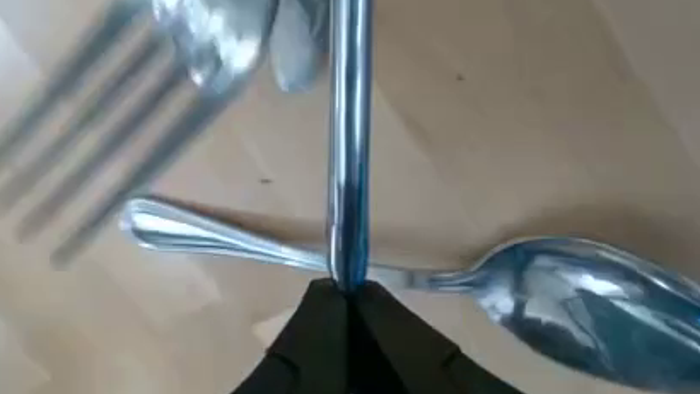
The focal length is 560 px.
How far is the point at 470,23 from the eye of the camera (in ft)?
0.424

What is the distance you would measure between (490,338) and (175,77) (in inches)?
4.77

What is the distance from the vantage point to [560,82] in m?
0.128

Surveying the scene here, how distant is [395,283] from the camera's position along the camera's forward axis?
0.547 feet

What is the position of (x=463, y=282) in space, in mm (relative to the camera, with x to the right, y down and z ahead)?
(31, 24, 157)

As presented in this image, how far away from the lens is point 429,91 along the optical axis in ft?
0.456

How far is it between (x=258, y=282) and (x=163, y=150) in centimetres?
5.5

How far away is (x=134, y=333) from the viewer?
0.229 meters

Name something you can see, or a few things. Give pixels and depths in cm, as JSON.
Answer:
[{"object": "spoon", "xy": [601, 323], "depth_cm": 14.1}]

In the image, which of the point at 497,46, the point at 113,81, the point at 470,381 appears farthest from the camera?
the point at 113,81

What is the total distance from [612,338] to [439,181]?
0.188ft

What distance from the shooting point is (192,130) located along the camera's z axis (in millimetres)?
169

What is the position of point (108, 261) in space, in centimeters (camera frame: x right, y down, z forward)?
(-9.7, 2.6, 21.3)

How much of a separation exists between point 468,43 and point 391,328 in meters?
0.076

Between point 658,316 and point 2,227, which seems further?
point 2,227

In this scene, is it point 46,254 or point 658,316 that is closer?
point 658,316

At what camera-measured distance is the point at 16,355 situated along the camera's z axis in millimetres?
277

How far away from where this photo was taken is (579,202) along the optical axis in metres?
0.139
